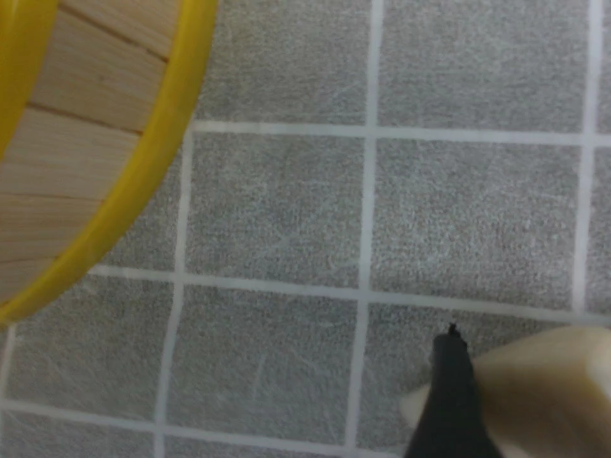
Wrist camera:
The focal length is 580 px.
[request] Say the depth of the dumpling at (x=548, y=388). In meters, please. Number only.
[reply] 0.117
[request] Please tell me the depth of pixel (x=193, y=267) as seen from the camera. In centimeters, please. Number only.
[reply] 15.3
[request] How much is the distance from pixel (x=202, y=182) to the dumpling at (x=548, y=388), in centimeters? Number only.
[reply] 9.7
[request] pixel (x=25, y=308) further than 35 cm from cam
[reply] no
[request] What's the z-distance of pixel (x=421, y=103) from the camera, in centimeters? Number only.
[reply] 13.6
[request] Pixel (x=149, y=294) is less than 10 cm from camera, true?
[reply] no
